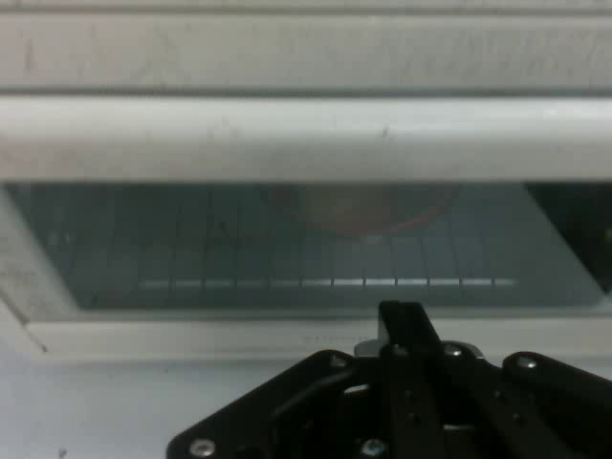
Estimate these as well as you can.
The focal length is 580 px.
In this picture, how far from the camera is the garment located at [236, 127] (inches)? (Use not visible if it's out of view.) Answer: not visible
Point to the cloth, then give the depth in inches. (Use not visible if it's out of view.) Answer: not visible
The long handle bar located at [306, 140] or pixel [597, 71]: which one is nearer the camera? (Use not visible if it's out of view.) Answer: Going with the long handle bar located at [306, 140].
